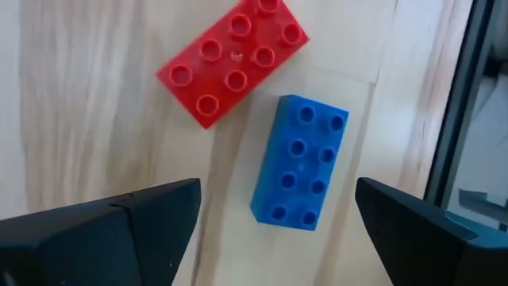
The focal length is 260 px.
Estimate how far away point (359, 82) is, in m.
0.154
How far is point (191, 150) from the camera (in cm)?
13.6
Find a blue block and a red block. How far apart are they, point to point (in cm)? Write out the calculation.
Blue block: at (300, 162), depth ≈ 13.0 cm
Red block: at (232, 59), depth ≈ 11.5 cm
Gap in the image plane ≈ 5.7 cm
Depth gap = 13.0 − 11.5 = 1.5 cm
Distance = √(gap in the image plane² + depth gap²) = √(5.7² + 1.5²) = 5.9 cm
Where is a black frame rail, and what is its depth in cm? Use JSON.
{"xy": [468, 119], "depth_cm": 17.6}
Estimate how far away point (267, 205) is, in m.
0.129
